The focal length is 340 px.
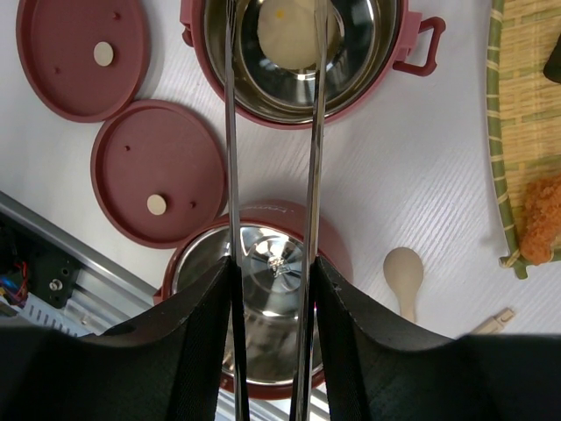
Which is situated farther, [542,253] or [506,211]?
[506,211]

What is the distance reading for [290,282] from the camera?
31.9 centimetres

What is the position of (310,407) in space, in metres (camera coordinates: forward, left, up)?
(0.367, -0.033, -0.209)

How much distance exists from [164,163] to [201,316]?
27.8 centimetres

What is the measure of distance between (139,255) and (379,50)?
1.004 ft

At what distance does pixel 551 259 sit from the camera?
0.265 metres

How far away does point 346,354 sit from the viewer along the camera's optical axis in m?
0.079

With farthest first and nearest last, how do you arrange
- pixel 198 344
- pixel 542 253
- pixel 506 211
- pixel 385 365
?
pixel 506 211, pixel 542 253, pixel 198 344, pixel 385 365

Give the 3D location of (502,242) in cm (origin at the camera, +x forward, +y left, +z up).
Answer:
(28.8, -18.8, -2.4)

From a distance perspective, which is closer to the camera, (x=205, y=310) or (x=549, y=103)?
(x=205, y=310)

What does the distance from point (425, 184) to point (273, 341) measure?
191 mm

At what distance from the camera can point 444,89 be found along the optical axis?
0.886 feet

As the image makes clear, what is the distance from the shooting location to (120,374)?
0.151 feet

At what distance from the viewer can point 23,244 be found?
1.298 feet

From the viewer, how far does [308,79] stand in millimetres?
280

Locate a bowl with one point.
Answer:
[386, 66]

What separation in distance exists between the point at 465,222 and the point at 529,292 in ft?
0.273

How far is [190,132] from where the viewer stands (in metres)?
0.322
